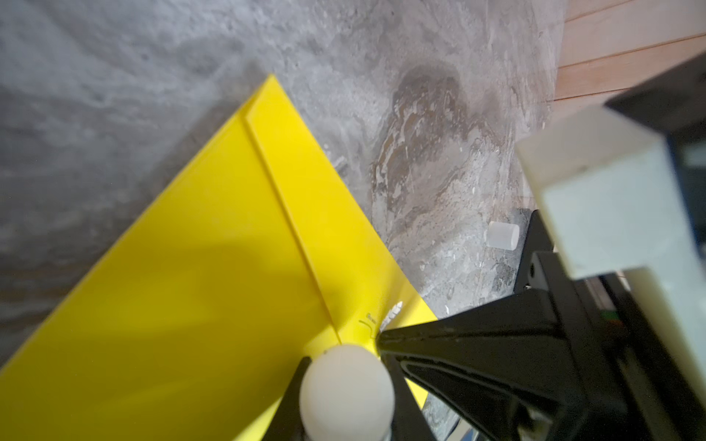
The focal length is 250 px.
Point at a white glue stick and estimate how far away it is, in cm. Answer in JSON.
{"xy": [345, 394], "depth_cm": 5.8}
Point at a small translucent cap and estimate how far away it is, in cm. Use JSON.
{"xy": [502, 234], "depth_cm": 25.5}
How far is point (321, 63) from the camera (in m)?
0.089
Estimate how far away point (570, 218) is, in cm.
5.3
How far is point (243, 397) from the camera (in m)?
0.081
